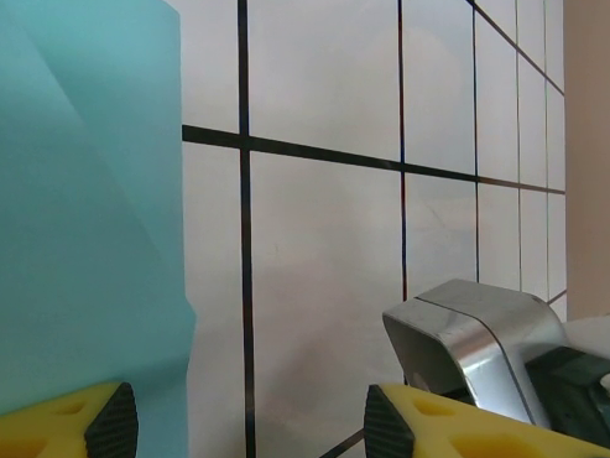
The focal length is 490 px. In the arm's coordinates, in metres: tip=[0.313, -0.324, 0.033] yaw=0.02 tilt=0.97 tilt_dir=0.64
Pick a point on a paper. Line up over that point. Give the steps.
Paper: at (11, 175)
Where the gripper would land: (162, 381)
Error right in the picture ~ -0.034 m
Error up in the picture ~ 0.043 m
Picture right, in the arm's axes = (cos(yaw), sin(yaw)) = (cos(0.02), sin(0.02)) = (1.000, 0.020)
Picture up, in the arm's axes = (-sin(yaw), cos(yaw)) = (-0.020, 1.000)
Move = error right * picture right + error up * picture up = -0.034 * (1.000, 0.020) + 0.043 * (-0.020, 1.000) = (-0.035, 0.042) m
Target = tip + move = (0.313, -0.324) + (-0.035, 0.042) = (0.278, -0.282) m
Length of the move = sqrt((-0.035)**2 + 0.042**2) = 0.055 m
Lined up to begin with (within 0.02 m)? 0.055 >= 0.02, so no
